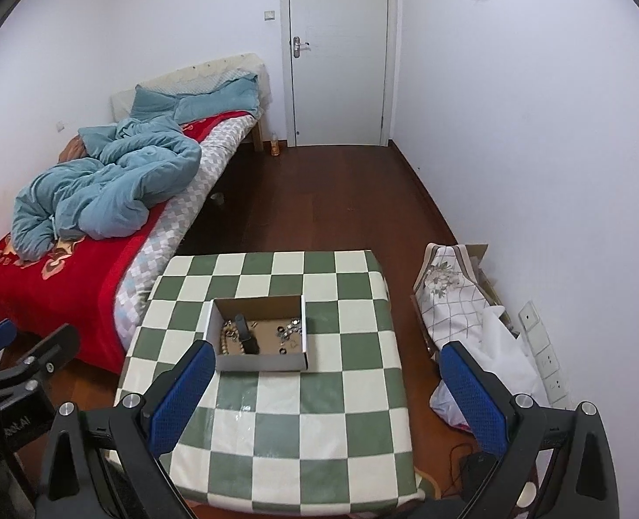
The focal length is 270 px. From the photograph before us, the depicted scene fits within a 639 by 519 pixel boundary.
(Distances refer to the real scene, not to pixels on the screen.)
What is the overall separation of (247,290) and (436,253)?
0.627 meters

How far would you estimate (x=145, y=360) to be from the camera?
461 millimetres

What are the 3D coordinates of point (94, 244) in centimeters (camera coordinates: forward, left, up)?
(66.1, 74.3, 5.3)

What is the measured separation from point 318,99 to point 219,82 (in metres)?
0.887

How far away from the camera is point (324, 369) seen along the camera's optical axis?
46.3cm

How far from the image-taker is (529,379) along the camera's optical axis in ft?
1.757

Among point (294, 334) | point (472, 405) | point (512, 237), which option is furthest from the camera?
point (512, 237)

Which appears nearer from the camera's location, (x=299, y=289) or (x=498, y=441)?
(x=498, y=441)

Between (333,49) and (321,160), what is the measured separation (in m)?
1.007

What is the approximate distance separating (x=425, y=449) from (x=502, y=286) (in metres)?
0.661

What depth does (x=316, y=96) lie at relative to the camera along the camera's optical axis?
204.0 centimetres

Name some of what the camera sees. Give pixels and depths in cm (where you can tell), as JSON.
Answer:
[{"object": "small cup", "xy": [217, 199], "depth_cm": 168.7}, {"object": "bed", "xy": [66, 266]}]

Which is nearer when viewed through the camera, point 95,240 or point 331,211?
point 95,240

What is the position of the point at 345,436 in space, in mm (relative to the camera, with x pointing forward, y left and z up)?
(371, -40, -289)

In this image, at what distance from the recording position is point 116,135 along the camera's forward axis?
116.8 centimetres

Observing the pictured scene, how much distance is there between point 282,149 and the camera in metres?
2.346

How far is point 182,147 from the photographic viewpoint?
88.6 cm

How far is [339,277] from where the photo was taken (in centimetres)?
62.4
